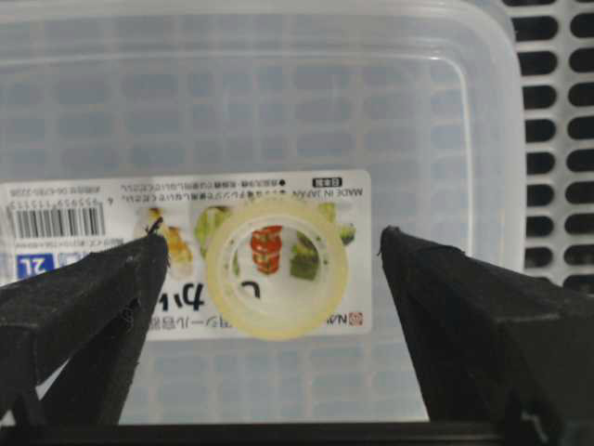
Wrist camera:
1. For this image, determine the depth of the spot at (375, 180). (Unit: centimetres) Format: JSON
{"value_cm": 18.1}
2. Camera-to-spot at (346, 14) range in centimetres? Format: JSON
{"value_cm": 17.3}
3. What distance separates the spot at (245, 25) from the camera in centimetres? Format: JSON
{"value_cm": 17.3}
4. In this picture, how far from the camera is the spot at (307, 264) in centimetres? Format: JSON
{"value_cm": 18.6}
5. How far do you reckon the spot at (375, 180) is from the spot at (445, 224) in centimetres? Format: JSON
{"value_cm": 2.6}
